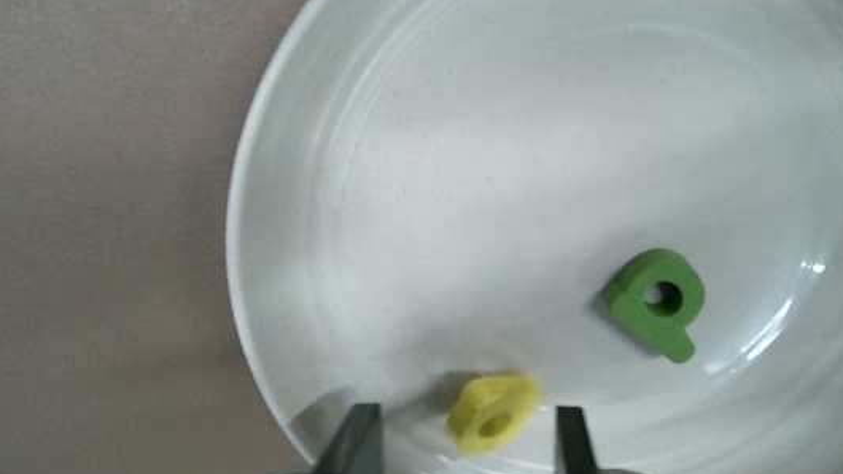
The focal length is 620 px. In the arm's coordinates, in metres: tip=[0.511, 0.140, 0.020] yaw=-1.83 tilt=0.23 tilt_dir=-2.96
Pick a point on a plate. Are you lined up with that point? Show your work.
Plate: at (721, 48)
Going straight down, the gripper lands at: (469, 423)
Error right in the image: about 0.067 m
Error up in the image: about 0.099 m
Image right, in the arm's axes = (cos(yaw), sin(yaw)) = (cos(-1.83), sin(-1.83)) = (-0.256, -0.967)
Image up, in the arm's axes = (-sin(yaw), cos(yaw)) = (0.967, -0.256)
Move = error right * image right + error up * image up = 0.067 * (-0.256, -0.967) + 0.099 * (0.967, -0.256) = (0.079, -0.090) m
Target = tip + move = (0.511, 0.140) + (0.079, -0.090) = (0.590, 0.050) m
Length of the move = sqrt(0.079^2 + (-0.090)^2) = 0.120 m
Lined up (within 0.02 m)? 0.120 >= 0.02, so no
